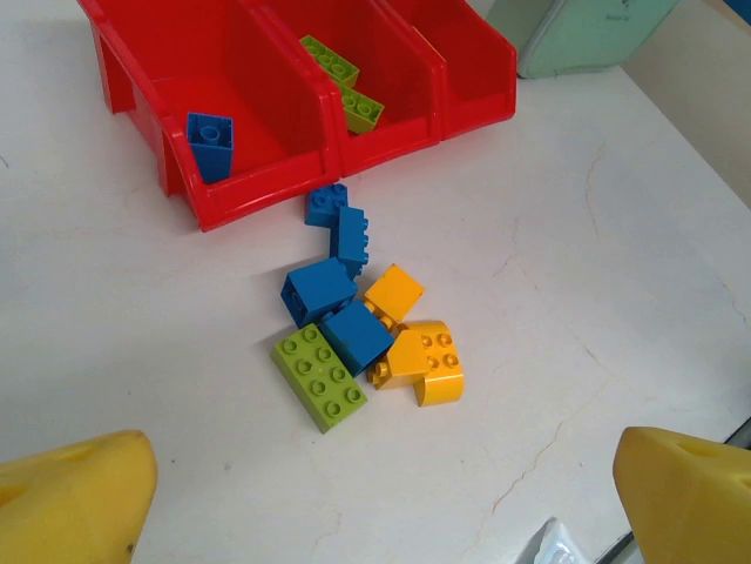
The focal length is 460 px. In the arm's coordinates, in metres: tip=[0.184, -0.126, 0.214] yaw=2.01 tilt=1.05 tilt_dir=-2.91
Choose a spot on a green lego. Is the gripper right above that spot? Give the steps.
Green lego: at (364, 112)
Going straight down, the gripper lands at: (261, 528)
Error right in the image ≈ 0.048 m
Error up in the image ≈ 0.341 m
Image right, in the arm's axes = (cos(yaw), sin(yaw)) = (cos(2.01), sin(2.01)) = (-0.425, 0.905)
Image up, in the arm's axes = (-sin(yaw), cos(yaw)) = (-0.905, -0.425)
Move = error right × image right + error up × image up = 0.048 × (-0.425, 0.905) + 0.341 × (-0.905, -0.425) = (-0.329, -0.101) m
New position = tip + move = (0.184, -0.126) + (-0.329, -0.101) = (-0.145, -0.227) m
Length of the move = √((-0.329)² + (-0.101)²) = 0.344 m
Lined up (within 0.02 m)? 0.344 ≥ 0.02, so no
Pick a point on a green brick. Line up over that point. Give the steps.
Green brick: at (303, 357)
Going straight down, the gripper lands at: (261, 528)
Error right in the image ≈ 0.013 m
Error up in the image ≈ 0.096 m
Image right, in the arm's axes = (cos(yaw), sin(yaw)) = (cos(2.01), sin(2.01)) = (-0.425, 0.905)
Image up, in the arm's axes = (-sin(yaw), cos(yaw)) = (-0.905, -0.425)
Move = error right × image right + error up × image up = 0.013 × (-0.425, 0.905) + 0.096 × (-0.905, -0.425) = (-0.092, -0.029) m
New position = tip + move = (0.184, -0.126) + (-0.092, -0.029) = (0.092, -0.155) m
Length of the move = √((-0.092)² + (-0.029)²) = 0.096 m
Lined up to begin with (within 0.02 m)? 0.096 ≥ 0.02, so no
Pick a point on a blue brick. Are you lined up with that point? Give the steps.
Blue brick: at (319, 288)
Going straight down, the gripper lands at: (261, 528)
Error right in the image ≈ 0.018 m
Error up in the image ≈ 0.141 m
Image right, in the arm's axes = (cos(yaw), sin(yaw)) = (cos(2.01), sin(2.01)) = (-0.425, 0.905)
Image up, in the arm's axes = (-sin(yaw), cos(yaw)) = (-0.905, -0.425)
Move = error right × image right + error up × image up = 0.018 × (-0.425, 0.905) + 0.141 × (-0.905, -0.425) = (-0.135, -0.044) m
New position = tip + move = (0.184, -0.126) + (-0.135, -0.044) = (0.049, -0.170) m
Length of the move = √((-0.135)² + (-0.044)²) = 0.142 m
Lined up (within 0.02 m)? 0.142 ≥ 0.02, so no
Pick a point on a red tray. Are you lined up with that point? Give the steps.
Red tray: at (176, 58)
Going straight down, the gripper lands at: (261, 528)
Error right in the image ≈ -0.118 m
Error up in the image ≈ 0.345 m
Image right, in the arm's axes = (cos(yaw), sin(yaw)) = (cos(2.01), sin(2.01)) = (-0.425, 0.905)
Image up, in the arm's axes = (-sin(yaw), cos(yaw)) = (-0.905, -0.425)
Move = error right × image right + error up × image up = -0.118 × (-0.425, 0.905) + 0.345 × (-0.905, -0.425) = (-0.262, -0.253) m
New position = tip + move = (0.184, -0.126) + (-0.262, -0.253) = (-0.078, -0.379) m
Length of the move = √((-0.262)² + (-0.253)²) = 0.364 m
Lined up (within 0.02 m)? 0.364 ≥ 0.02, so no
